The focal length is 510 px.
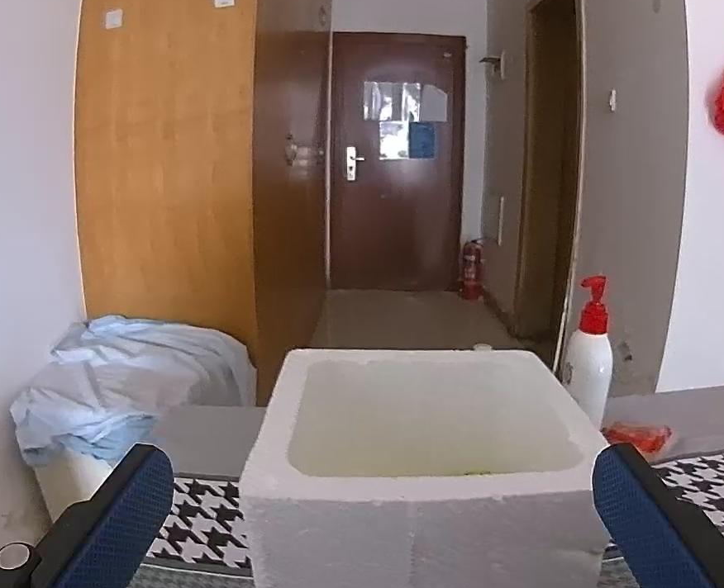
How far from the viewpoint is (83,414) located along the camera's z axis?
103.0cm

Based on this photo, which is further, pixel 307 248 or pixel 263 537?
pixel 307 248

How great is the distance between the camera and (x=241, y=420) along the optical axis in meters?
0.58

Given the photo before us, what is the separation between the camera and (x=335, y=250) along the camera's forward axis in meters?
3.96

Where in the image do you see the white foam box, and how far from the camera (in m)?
(420, 518), 0.198 m

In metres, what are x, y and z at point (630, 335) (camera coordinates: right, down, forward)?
(0.946, 0.147, 1.620)

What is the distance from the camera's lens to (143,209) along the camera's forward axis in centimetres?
140.6

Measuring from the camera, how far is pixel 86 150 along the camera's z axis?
1.35 m

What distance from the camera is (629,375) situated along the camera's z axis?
161.7cm

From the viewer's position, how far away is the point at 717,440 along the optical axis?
1.586 feet

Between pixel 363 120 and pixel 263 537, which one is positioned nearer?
pixel 263 537

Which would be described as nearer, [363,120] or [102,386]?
[102,386]

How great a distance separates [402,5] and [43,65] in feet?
10.21

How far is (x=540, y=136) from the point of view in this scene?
2.65 m

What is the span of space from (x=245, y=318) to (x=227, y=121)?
0.58 meters

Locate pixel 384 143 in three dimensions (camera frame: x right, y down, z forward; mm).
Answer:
(168, -1149, 3764)

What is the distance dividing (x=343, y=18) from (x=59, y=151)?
115.11 inches

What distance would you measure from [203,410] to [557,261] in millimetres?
2543
